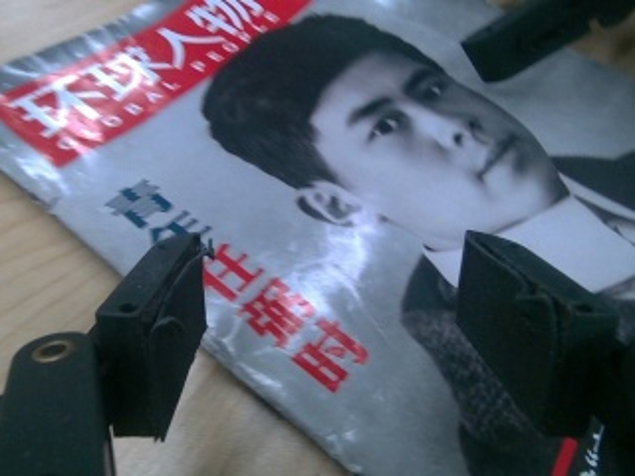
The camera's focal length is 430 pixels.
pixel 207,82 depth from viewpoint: 18.0 cm.
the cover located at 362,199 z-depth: 15.3 cm.
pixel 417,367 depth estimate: 12.3 cm.
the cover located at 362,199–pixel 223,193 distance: 4.9 cm.
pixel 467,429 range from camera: 11.5 cm.
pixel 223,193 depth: 15.0 cm.
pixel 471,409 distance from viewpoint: 11.8 cm.
